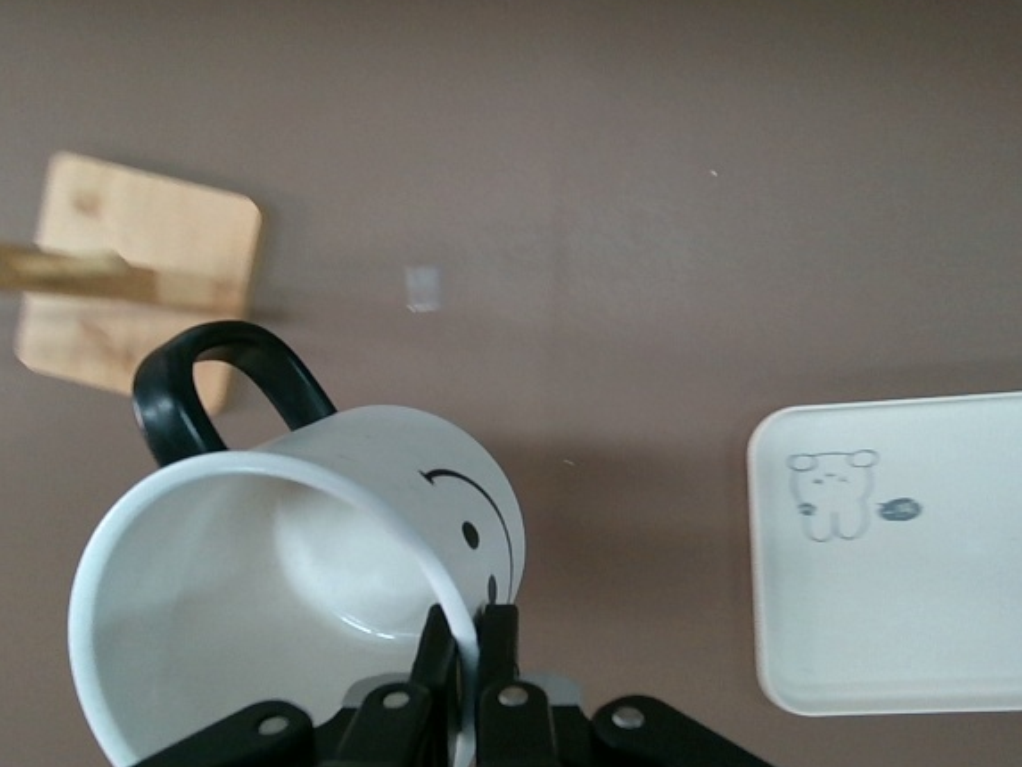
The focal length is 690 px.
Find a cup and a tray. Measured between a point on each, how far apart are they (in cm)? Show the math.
Cup: at (275, 571), depth ≈ 21.6 cm
Tray: at (917, 523), depth ≈ 47.3 cm
Offset in the image plane ≈ 35.4 cm
Depth offset = 47.3 - 21.6 = 25.7 cm
Distance = √(offset in the image plane² + depth offset²) = √(35.4² + 25.7²) = 43.7 cm
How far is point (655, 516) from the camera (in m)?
0.49
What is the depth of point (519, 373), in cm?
49.1
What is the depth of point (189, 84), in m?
0.50
